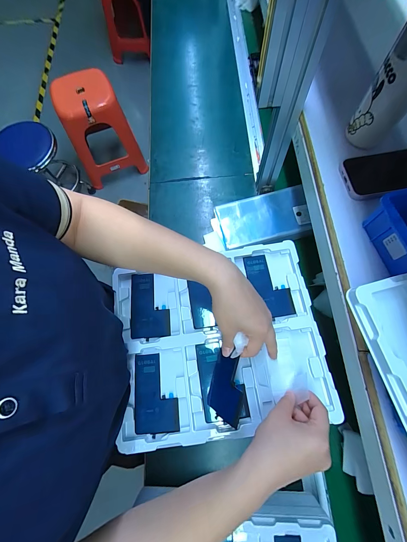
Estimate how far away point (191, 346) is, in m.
0.37
